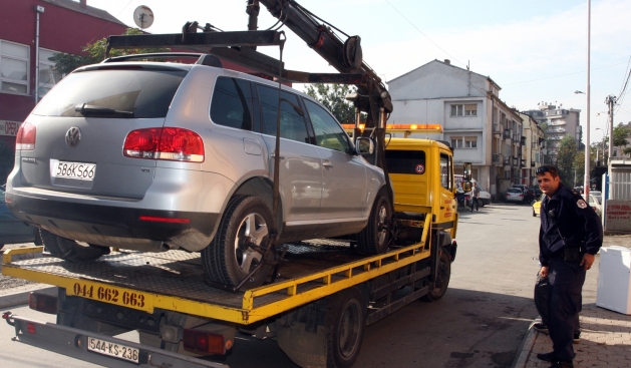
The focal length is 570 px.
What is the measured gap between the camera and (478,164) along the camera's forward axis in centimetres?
5053

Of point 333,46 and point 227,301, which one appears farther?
point 333,46

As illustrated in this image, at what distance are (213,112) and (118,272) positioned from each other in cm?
155

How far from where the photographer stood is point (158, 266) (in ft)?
16.1

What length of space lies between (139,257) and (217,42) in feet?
7.01

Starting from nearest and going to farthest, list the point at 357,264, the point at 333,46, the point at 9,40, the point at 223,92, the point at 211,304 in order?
1. the point at 211,304
2. the point at 223,92
3. the point at 357,264
4. the point at 333,46
5. the point at 9,40

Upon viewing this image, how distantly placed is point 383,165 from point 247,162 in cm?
310

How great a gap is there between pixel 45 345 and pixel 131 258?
126 centimetres

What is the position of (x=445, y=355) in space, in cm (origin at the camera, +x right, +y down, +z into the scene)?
(139, 183, 604)

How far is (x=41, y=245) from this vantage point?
208 inches

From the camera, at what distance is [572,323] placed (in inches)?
208

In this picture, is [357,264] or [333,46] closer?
[357,264]

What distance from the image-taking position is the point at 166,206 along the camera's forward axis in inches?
145

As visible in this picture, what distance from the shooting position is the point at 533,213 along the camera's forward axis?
3231 centimetres

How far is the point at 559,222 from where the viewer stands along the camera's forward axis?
5.46m

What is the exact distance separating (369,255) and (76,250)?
316cm

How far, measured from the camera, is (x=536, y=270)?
40.0ft

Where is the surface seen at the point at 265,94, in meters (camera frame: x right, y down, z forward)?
(-0.43, -0.77, 4.89)

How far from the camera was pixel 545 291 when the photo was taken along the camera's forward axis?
6.11m

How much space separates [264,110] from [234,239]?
1242 millimetres

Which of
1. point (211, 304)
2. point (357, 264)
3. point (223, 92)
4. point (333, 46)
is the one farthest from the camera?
point (333, 46)

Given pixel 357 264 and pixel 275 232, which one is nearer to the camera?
pixel 275 232

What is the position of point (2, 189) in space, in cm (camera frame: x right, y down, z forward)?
(-577, 9, 1046)
